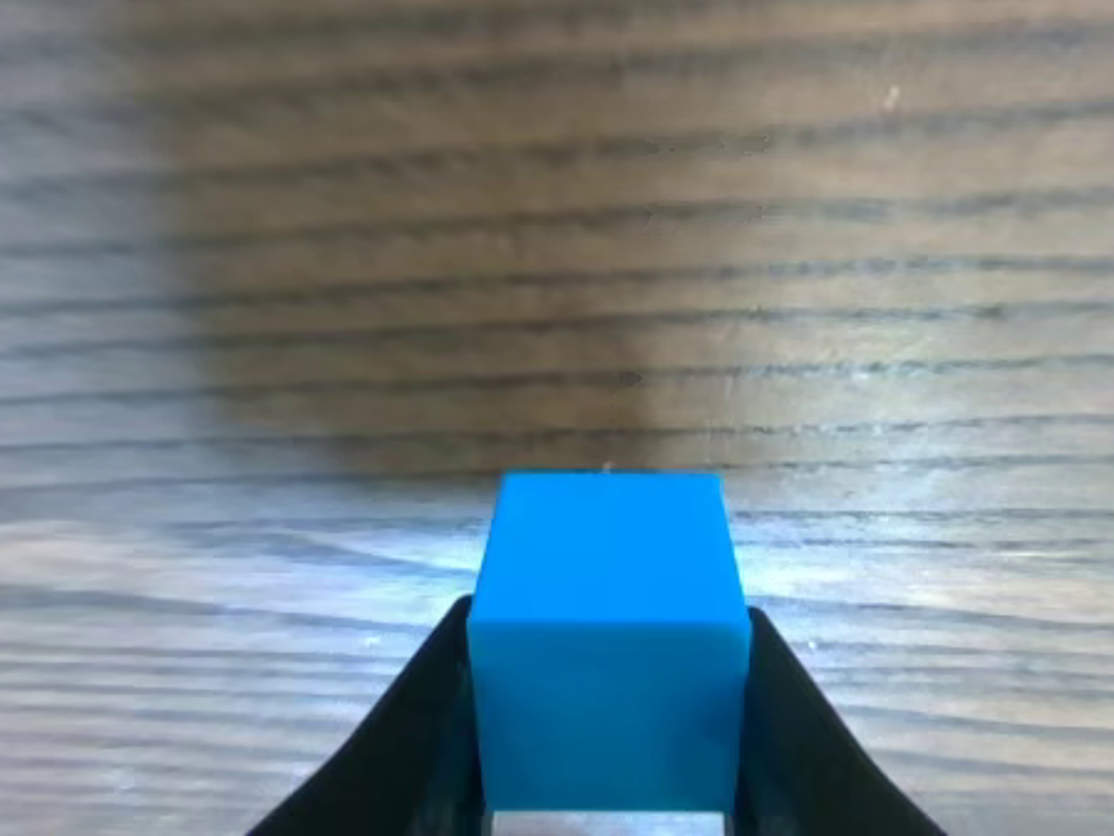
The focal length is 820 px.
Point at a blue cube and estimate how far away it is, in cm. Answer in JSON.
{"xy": [606, 621], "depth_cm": 7.6}
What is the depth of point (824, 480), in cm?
12.0
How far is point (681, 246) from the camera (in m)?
0.108
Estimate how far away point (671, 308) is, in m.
0.112
